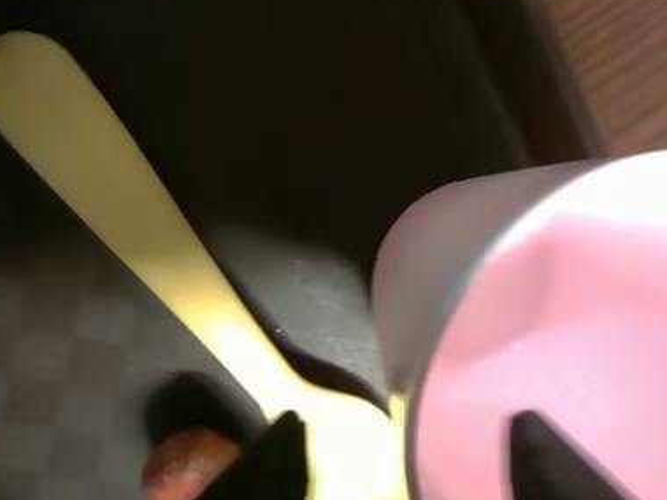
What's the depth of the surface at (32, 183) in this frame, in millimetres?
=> Approximately 143 millimeters.
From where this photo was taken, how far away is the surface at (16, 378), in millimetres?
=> Somewhere near 151 millimeters.
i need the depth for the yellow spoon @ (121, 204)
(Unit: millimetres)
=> Roughly 144 millimeters from the viewpoint.
